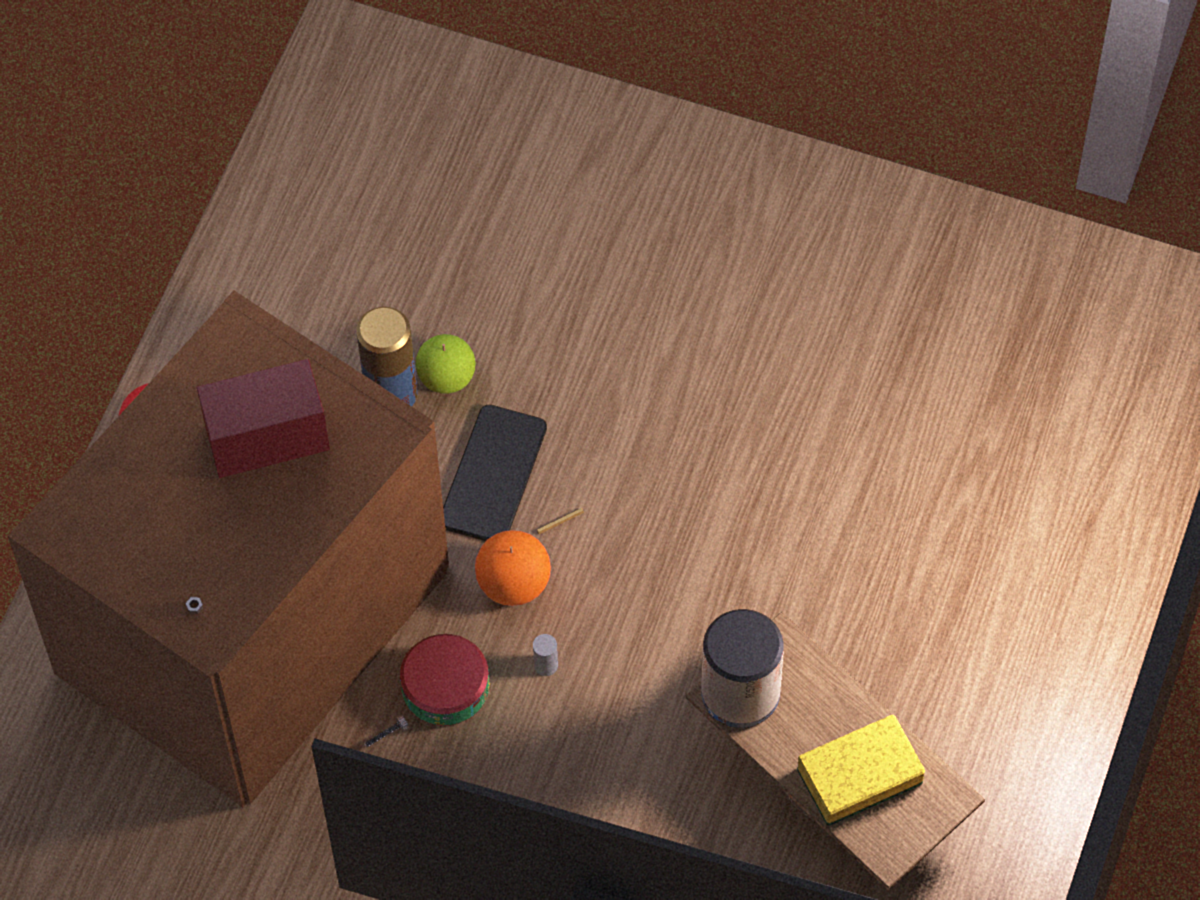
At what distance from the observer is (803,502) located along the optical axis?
3584 millimetres

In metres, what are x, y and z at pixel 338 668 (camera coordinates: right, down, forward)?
(-0.249, 0.208, 3.434)

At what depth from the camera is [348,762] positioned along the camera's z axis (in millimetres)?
3014

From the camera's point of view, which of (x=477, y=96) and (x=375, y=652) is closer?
(x=375, y=652)

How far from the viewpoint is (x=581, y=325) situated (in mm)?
3685

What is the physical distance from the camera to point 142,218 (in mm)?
4805

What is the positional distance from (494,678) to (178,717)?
32.9 centimetres

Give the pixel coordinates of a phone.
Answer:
[493,472]

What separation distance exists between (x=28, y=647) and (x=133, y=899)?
0.946 ft

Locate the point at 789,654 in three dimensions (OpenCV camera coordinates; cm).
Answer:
(17.9, 19.4, 341.7)

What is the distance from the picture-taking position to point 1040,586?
11.602 feet

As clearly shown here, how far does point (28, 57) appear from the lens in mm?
4932

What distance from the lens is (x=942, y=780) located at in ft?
11.003

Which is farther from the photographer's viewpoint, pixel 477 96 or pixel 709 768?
pixel 477 96

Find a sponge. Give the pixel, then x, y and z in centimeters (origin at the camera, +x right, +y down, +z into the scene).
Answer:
(860, 770), at (24.0, 29.6, 332.7)

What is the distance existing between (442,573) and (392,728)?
17.1 centimetres

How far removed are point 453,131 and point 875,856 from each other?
95.0cm

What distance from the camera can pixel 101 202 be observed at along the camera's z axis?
15.807ft

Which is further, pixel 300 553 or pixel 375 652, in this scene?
pixel 375 652
